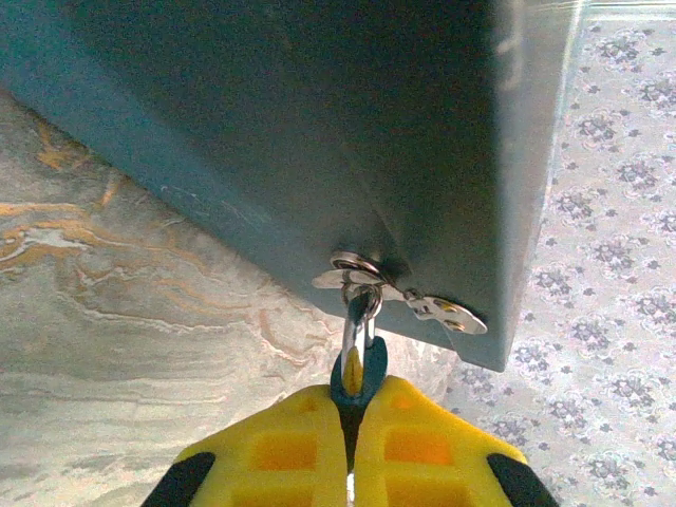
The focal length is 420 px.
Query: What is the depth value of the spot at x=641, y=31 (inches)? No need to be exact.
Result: 23 inches
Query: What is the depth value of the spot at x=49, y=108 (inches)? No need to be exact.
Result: 3 inches
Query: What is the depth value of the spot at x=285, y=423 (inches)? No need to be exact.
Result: 3 inches
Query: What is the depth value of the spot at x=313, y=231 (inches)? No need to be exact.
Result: 3 inches
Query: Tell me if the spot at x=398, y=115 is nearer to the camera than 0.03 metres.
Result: no
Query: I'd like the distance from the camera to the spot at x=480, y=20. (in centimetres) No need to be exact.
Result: 3 centimetres
